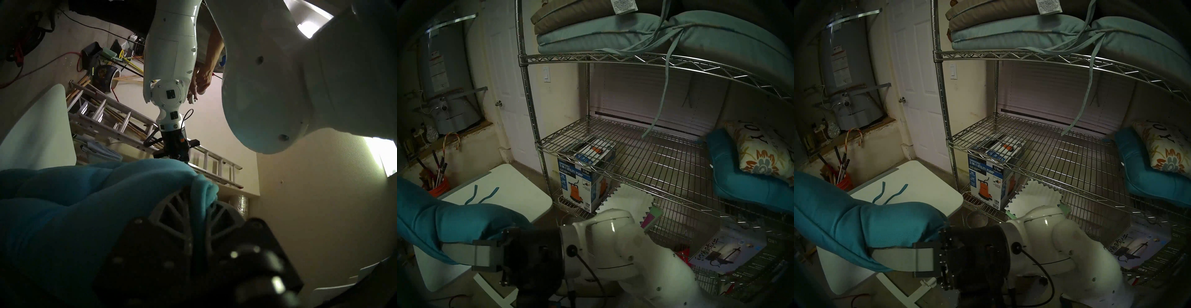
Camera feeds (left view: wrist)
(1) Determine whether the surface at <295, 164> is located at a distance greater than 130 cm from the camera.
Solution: Yep
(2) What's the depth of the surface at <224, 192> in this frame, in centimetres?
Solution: 263 cm
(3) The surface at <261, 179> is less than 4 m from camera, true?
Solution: Yep
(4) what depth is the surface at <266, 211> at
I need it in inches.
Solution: 93 in
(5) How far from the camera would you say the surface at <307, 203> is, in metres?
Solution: 1.84 m
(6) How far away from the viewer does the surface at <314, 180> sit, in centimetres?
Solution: 186 cm
